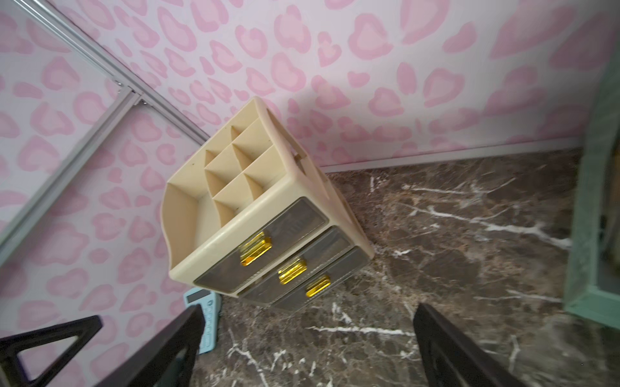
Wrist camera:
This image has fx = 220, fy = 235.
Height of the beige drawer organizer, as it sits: 282 mm.
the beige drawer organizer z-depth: 238 mm.
